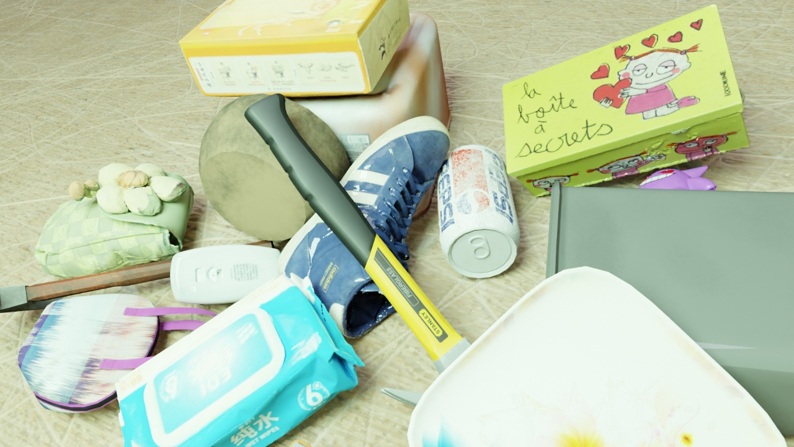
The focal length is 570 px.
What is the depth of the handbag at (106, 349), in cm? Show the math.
Edges: (19, 367), (215, 313)
Actual size across the line of sight ≈ 19.5 cm
Apparent size = √((215 - 19)² + (367 - 313)²) = 203 px
Distance = focal length · actual size / apparent size = 570 · 19.5 / 203 = 54.8 cm
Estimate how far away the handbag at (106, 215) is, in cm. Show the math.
Edges: (38, 239), (192, 205)
Actual size across the line of sight ≈ 18.3 cm
Apparent size = √((192 - 38)² + (239 - 205)²) = 158 px
Distance = focal length · actual size / apparent size = 570 · 18.3 / 158 = 66.0 cm
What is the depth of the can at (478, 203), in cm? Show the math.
Edges: (474, 144), (482, 278)
Actual size across the line of sight ≈ 13.9 cm
Apparent size = √((482 - 474)² + (278 - 144)²) = 134 px
Distance = focal length · actual size / apparent size = 570 · 13.9 / 134 = 59.1 cm
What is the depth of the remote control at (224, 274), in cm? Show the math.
Edges: (169, 276), (278, 271)
Actual size across the line of sight ≈ 11.3 cm
Apparent size = √((278 - 169)² + (276 - 271)²) = 109 px
Distance = focal length · actual size / apparent size = 570 · 11.3 / 109 = 59.1 cm
